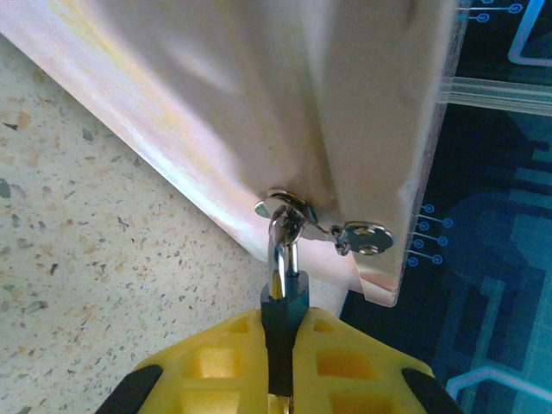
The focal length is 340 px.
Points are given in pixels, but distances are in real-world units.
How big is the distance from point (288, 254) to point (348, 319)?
630 millimetres

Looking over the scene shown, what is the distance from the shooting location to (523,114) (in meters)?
0.649

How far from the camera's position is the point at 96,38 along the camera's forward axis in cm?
6.5

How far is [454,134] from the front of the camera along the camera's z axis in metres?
0.687

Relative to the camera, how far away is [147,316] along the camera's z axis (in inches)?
5.78

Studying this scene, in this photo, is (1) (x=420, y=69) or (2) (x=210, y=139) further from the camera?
(2) (x=210, y=139)

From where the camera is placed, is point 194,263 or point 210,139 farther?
point 194,263

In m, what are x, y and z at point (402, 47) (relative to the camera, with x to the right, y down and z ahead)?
(0.017, -0.021, 0.044)

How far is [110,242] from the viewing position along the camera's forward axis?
0.390 feet

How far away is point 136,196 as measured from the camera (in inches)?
4.87

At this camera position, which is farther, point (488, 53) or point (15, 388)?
point (488, 53)

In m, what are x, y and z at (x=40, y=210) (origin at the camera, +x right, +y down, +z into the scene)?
(-0.067, 0.001, 0.094)

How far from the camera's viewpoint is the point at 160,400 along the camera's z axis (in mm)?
53

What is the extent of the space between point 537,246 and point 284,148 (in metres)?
0.692

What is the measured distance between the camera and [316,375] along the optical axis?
6.0cm

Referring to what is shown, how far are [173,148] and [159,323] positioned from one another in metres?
0.095

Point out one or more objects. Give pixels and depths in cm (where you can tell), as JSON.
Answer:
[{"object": "hasp", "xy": [289, 207], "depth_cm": 8.7}, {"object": "padlock", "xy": [285, 302], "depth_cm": 7.9}, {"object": "pink tin", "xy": [259, 103]}]

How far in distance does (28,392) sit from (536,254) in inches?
28.24
